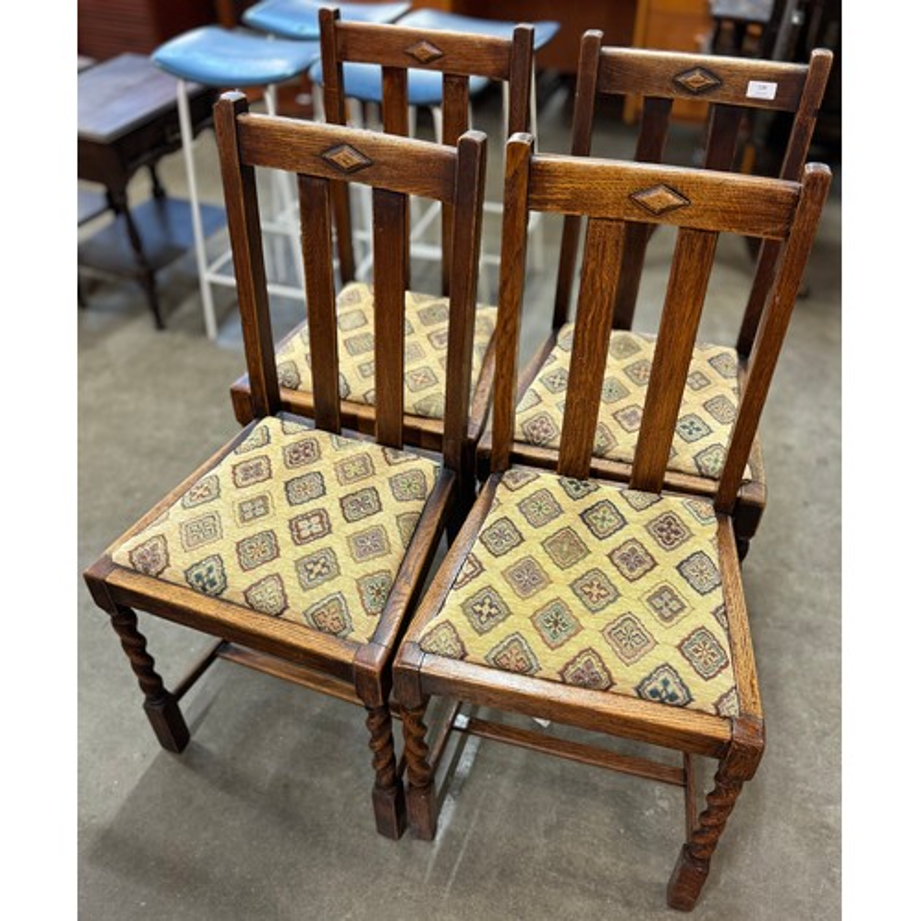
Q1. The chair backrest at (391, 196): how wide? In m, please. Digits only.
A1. 0.35

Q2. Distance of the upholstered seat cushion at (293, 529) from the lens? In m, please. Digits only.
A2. 1.76

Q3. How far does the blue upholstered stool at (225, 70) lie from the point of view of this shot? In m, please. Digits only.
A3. 2.49

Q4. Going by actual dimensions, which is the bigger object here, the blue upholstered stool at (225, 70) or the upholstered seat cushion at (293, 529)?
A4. blue upholstered stool

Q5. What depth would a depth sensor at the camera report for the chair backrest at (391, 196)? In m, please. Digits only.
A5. 1.67

